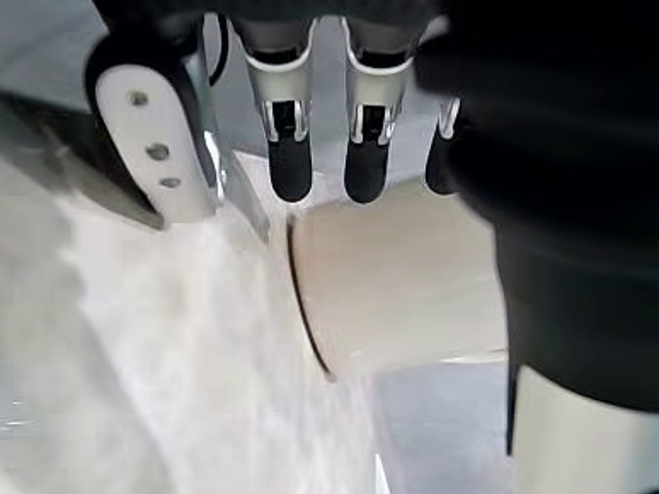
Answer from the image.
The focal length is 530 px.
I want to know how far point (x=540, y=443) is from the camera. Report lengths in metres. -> 0.078 metres
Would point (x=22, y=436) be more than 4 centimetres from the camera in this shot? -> Yes
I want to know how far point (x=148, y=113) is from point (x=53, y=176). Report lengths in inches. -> 0.8 inches
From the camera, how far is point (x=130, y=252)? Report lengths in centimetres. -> 10.6 centimetres
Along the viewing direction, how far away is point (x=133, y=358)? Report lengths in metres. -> 0.097 metres
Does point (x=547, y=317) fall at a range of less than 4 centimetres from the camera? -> No
